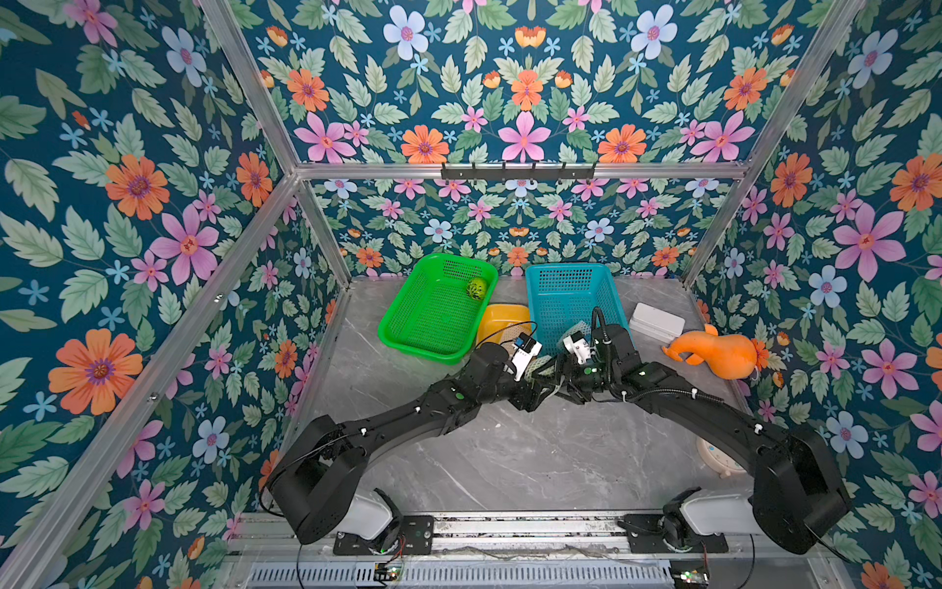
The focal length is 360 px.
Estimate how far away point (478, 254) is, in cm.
119.1
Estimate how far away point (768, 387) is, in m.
0.92
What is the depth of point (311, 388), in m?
1.03
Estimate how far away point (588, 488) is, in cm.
81.6
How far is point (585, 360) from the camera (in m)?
0.78
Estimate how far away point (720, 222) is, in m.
1.06
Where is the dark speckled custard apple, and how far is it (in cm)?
(476, 289), 111.1 cm
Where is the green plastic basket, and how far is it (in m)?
(434, 317), 1.117 m
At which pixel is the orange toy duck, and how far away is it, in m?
(725, 357), 0.938 m
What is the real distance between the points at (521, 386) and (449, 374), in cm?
14.8
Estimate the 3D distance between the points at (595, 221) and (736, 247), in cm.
40.3
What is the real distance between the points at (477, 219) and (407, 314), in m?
0.36
